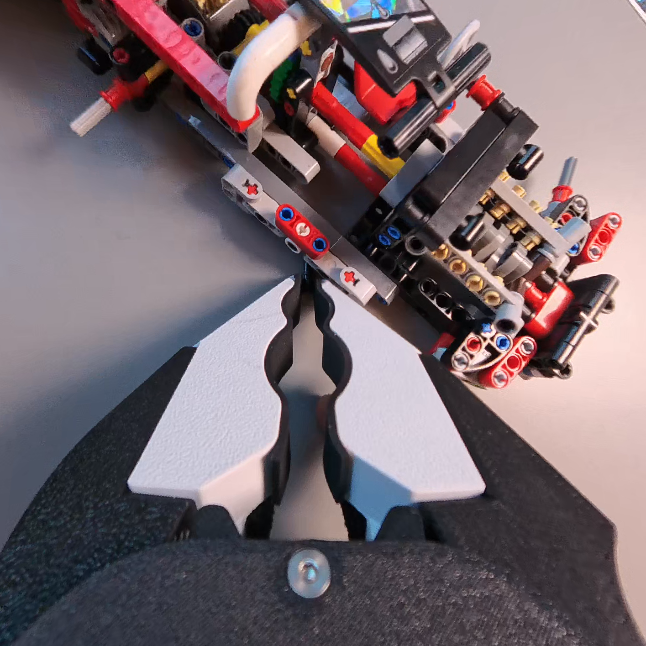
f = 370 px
What distance separates the grey table at (16, 257) from the camera? Round it.
=> 0.14 m
Is it the case that the half-built lego car chassis at (299, 75) is closer to the camera than pixel (380, 403)? Answer yes or no.
=> no
How much distance lies between the grey side beam at (328, 257) and the grey table at (16, 257), point to point? Round it.
=> 0.12 m
